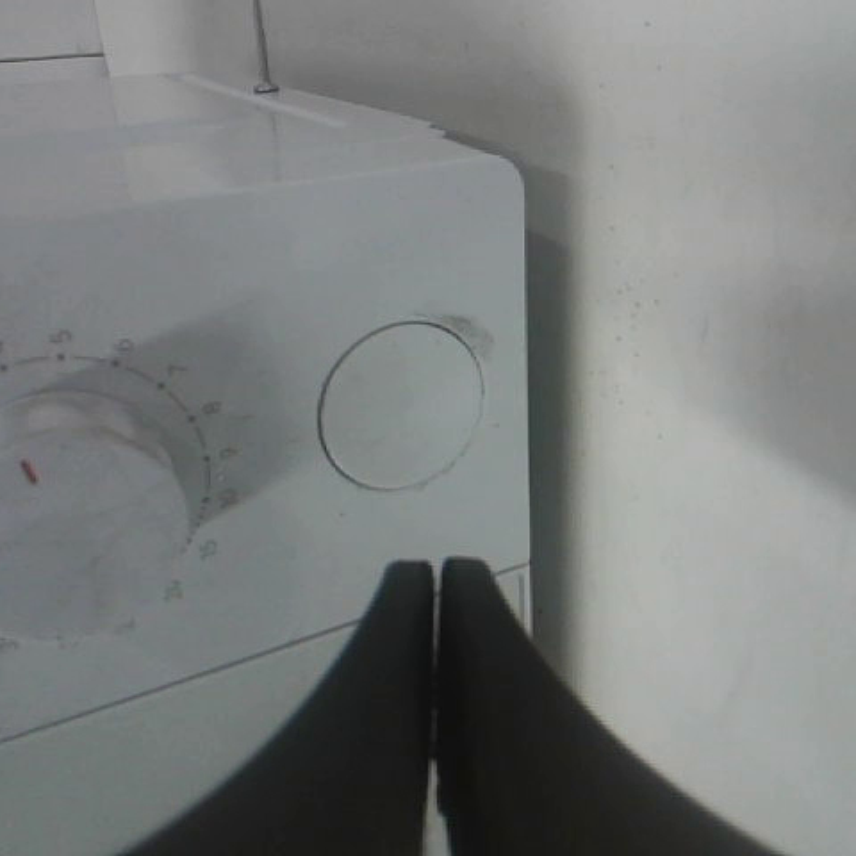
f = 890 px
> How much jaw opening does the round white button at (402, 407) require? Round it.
4 cm
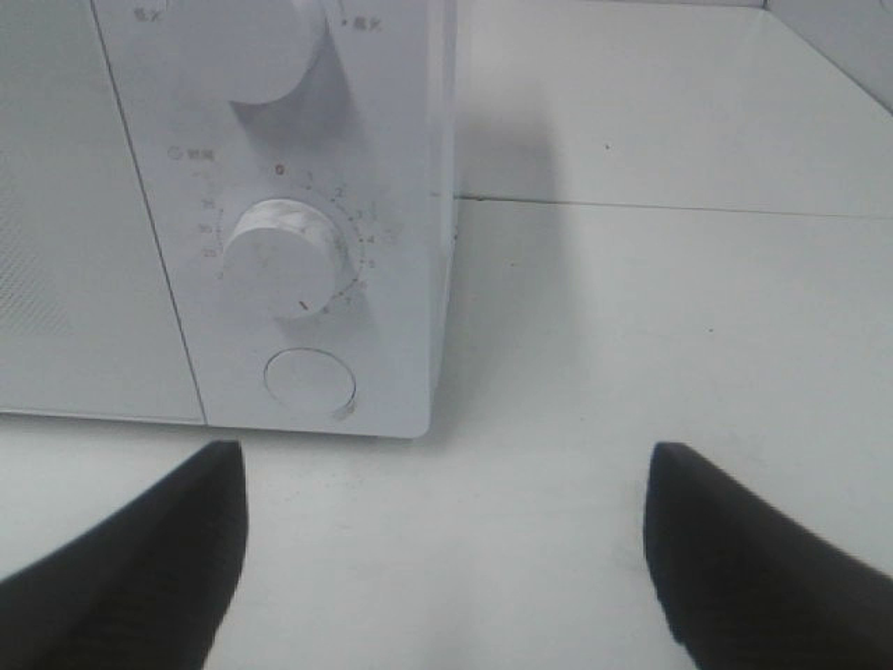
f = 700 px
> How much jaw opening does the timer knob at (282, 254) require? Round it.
4 cm
